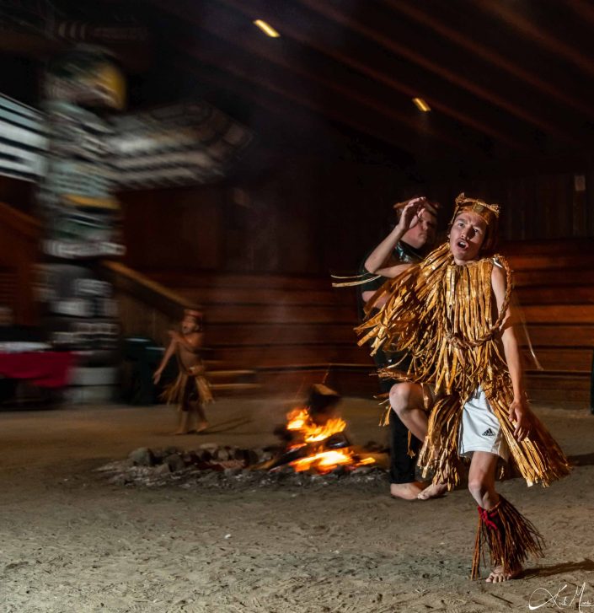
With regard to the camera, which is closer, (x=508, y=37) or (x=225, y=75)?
(x=508, y=37)

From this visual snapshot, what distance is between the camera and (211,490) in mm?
6598

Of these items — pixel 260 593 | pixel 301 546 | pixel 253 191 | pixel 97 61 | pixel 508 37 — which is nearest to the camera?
pixel 260 593

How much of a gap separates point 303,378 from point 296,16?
591cm

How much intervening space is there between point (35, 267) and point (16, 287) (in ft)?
1.59

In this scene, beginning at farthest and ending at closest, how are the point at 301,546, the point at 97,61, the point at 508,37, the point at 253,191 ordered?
the point at 253,191
the point at 97,61
the point at 508,37
the point at 301,546

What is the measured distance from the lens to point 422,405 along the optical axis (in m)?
5.58

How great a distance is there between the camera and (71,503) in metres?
6.18

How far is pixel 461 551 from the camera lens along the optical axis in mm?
4762

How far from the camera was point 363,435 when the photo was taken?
9.65 m

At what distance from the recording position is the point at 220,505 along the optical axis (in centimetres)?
606

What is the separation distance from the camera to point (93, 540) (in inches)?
201

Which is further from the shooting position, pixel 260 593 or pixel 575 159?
pixel 575 159

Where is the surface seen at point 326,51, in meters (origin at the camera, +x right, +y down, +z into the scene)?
(0.42, -3.61, 13.35)

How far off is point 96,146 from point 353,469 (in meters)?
9.08

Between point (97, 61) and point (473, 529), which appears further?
point (97, 61)

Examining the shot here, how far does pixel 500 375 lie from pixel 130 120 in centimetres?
1222

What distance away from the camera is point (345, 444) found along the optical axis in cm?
752

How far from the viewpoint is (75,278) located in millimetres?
14266

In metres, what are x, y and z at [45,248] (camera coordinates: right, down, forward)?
(-3.86, -0.89, 14.41)

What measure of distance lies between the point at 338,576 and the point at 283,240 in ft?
44.3

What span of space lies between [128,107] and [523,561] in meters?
13.2

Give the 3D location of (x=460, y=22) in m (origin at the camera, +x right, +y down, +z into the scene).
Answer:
(2.04, -3.55, 11.74)
